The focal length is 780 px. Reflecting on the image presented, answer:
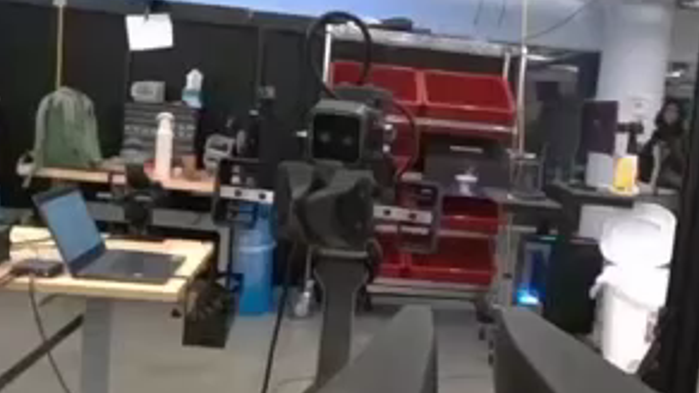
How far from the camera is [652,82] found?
4656 millimetres

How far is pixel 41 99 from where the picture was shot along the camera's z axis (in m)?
4.361

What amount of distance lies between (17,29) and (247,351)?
2.475 meters

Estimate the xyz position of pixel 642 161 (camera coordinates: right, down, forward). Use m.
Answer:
(1.528, -0.181, 3.942)

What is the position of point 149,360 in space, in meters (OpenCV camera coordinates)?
(-0.931, 0.771, 3.685)

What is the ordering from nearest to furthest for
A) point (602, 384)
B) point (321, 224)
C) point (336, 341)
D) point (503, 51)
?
point (602, 384), point (321, 224), point (336, 341), point (503, 51)

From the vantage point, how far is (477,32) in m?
5.028

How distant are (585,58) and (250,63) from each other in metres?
2.076

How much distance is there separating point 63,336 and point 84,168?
97.6 centimetres

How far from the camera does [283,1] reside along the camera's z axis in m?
5.076

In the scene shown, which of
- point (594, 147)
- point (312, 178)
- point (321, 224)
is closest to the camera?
point (321, 224)

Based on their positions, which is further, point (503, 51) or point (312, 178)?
point (503, 51)

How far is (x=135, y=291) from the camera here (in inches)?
81.15

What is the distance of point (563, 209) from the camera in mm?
4075

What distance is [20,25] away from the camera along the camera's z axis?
189.45 inches

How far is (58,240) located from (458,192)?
277.6cm

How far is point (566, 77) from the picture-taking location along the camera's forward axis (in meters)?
4.655

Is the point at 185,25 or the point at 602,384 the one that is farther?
the point at 185,25

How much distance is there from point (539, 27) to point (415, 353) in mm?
5109

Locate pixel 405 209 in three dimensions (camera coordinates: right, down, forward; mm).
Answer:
(48, 11, 644)

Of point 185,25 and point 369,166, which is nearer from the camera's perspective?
point 369,166

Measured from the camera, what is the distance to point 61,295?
6.745 ft

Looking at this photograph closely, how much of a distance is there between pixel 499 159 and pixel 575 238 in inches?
27.80
